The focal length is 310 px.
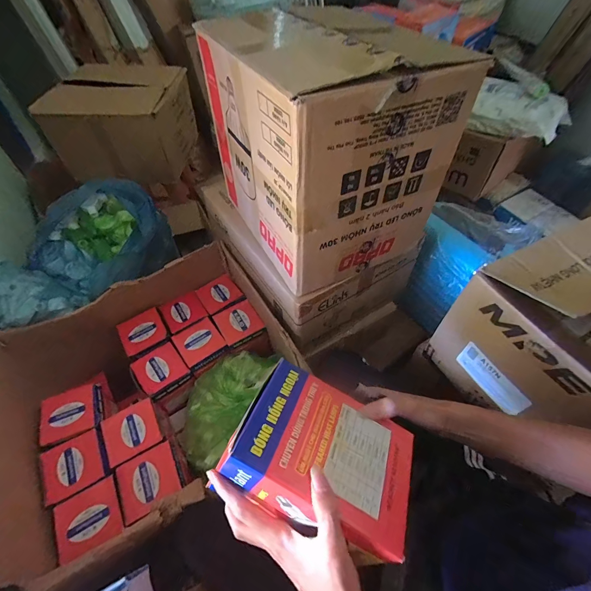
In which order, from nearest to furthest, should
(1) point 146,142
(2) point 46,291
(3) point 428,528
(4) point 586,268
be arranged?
(3) point 428,528, (4) point 586,268, (2) point 46,291, (1) point 146,142

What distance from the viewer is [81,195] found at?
3.394 feet

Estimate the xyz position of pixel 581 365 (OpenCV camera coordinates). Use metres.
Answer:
(0.393, 0.097, 0.431)

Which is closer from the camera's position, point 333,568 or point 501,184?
point 333,568

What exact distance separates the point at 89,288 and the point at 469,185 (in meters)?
1.570

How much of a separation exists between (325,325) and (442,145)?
45.3 cm

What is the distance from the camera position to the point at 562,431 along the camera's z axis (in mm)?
358

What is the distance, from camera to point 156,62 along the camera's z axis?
164.6cm

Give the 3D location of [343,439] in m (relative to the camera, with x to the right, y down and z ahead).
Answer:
(0.048, 0.144, 0.312)

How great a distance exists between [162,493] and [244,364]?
0.355 m

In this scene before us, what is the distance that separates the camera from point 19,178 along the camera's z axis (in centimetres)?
136.0

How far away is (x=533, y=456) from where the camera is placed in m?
0.360

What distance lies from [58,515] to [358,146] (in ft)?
3.004

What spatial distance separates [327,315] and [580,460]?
1.663ft

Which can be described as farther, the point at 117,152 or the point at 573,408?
the point at 117,152

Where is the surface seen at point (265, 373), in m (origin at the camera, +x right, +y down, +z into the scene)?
(-0.087, 0.225, 0.903)

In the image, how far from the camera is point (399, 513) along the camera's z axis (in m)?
0.282

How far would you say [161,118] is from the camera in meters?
1.053

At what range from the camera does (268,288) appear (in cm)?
77.2

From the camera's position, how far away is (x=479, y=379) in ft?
2.011

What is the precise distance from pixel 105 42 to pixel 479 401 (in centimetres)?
230.7

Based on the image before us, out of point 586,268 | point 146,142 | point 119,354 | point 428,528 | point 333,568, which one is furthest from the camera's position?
point 146,142

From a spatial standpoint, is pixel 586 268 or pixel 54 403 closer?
pixel 586 268
